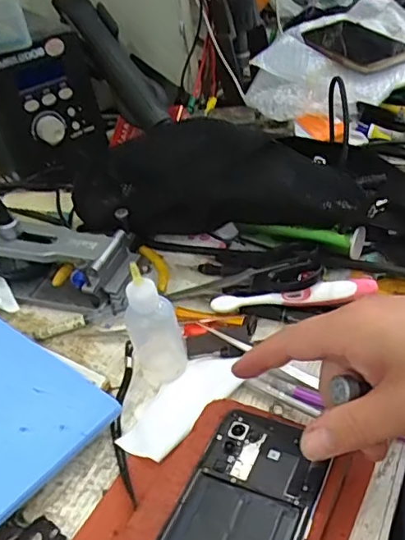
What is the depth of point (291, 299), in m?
0.431
